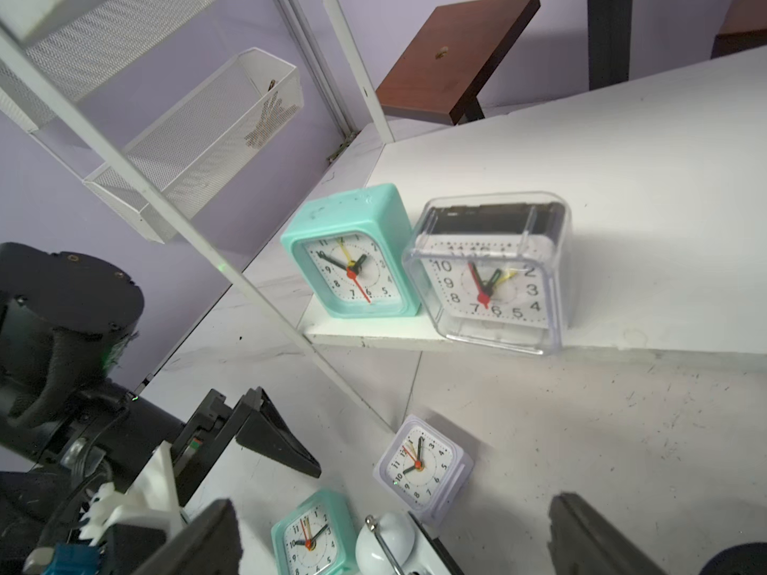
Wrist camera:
Which way, and how far, should the hand shift sideways to be centered on the mint-green clock at (x=346, y=237)? [metres] No need to be exact. Answer in JSON. Count right as positive.

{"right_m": -0.02}

How far do you have to raise or lower the gripper, in its own frame, to point straight at the mint-green clock at (x=346, y=237)? [metres] No need to be exact. Answer in JSON. Positive means up.

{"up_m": 0.04}

Tell me whether the jaws would still fall short of the mint-green clock at (x=346, y=237) once pushed 0.06 m along their axis. Answer in JSON.

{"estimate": true}

